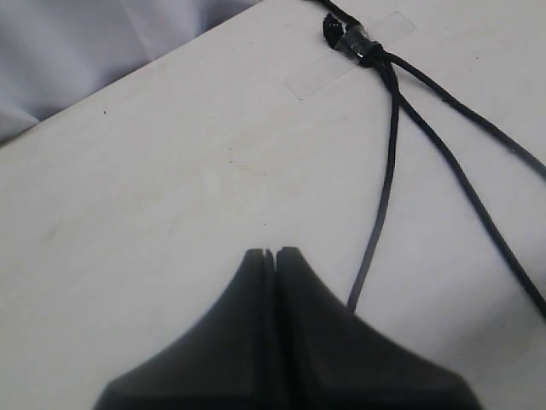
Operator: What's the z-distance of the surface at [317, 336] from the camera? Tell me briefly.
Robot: From the lens, the surface at [317, 336] is about 0.071m away.
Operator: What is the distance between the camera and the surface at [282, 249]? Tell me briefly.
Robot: From the lens, the surface at [282, 249] is about 0.353m away.
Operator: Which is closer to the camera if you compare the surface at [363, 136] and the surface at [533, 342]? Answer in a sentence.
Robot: Comparing how far the surface at [363, 136] and the surface at [533, 342] are from the camera, the nearer is the surface at [533, 342].
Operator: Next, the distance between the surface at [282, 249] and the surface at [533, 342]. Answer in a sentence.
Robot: From the surface at [282, 249] to the surface at [533, 342] it is 0.194m.
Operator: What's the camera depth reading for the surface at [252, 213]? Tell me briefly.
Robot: The surface at [252, 213] appears at a camera distance of 0.370m.
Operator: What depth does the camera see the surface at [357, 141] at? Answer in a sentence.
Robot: Looking through the camera, the surface at [357, 141] is about 0.386m away.
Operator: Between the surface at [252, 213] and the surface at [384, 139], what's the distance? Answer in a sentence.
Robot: Measured point to point, the surface at [252, 213] and the surface at [384, 139] are 0.138m apart.
